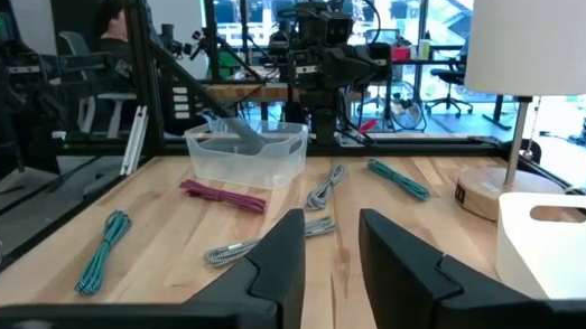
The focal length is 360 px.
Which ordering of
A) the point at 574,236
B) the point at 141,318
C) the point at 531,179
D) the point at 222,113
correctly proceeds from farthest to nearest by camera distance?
the point at 222,113, the point at 531,179, the point at 574,236, the point at 141,318

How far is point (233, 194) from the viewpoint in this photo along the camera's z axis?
547 mm

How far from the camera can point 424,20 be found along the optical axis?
4398mm

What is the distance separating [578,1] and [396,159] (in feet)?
1.318

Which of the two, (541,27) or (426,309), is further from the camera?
(541,27)

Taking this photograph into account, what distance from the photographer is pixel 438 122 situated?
13.839 feet

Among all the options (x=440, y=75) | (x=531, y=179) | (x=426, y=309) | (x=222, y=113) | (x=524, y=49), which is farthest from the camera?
(x=440, y=75)

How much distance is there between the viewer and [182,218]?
515mm

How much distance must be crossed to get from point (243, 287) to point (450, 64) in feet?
16.078

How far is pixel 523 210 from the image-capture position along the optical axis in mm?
374

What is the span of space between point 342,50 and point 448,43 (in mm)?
4465

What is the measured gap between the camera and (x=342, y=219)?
0.499 m

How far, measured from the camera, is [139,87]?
28.83 inches

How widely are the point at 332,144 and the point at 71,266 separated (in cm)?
51.0

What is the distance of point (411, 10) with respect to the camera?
14.443 ft

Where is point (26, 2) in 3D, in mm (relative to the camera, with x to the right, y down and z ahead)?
(-2626, -1595, 3655)

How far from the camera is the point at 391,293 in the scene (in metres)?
0.078

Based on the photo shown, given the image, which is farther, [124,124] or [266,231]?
[124,124]

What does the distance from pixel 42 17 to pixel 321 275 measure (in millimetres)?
4493

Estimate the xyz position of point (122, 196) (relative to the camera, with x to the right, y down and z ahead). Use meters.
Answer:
(-0.272, 0.051, 0.590)

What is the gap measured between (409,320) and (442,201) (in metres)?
0.516

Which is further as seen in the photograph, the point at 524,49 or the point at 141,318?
the point at 524,49

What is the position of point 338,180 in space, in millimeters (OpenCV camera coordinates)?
(79, 28, 625)
